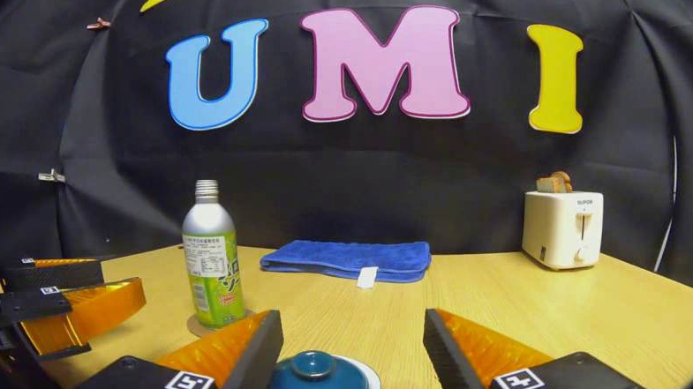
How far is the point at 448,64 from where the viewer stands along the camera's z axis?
1.780 feet

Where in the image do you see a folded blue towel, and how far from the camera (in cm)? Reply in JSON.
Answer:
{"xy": [348, 259], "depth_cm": 58.4}

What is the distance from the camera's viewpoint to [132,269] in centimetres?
48.2

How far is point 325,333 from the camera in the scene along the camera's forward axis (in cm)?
30.3

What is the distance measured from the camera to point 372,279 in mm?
497

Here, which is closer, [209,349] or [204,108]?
[209,349]

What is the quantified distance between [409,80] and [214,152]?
21.05 inches

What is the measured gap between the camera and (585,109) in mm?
477

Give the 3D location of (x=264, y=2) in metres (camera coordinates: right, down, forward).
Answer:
(-0.225, -0.588, 0.570)

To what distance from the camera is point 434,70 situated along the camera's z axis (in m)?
0.55

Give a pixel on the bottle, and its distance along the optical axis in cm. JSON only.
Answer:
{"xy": [213, 262], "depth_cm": 28.5}

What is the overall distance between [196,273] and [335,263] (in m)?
0.33

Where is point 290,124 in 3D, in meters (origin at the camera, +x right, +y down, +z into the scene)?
(-0.136, -0.189, 0.649)

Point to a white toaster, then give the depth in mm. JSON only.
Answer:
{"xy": [563, 228], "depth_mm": 413}

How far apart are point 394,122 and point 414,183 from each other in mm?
168

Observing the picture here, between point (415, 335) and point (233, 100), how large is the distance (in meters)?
0.69

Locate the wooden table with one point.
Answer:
(580, 317)

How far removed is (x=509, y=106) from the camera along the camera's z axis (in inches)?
21.31

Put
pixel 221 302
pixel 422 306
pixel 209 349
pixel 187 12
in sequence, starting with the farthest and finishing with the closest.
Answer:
pixel 187 12 > pixel 422 306 > pixel 221 302 > pixel 209 349

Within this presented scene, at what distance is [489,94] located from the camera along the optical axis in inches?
21.46

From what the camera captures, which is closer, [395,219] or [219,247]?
[219,247]
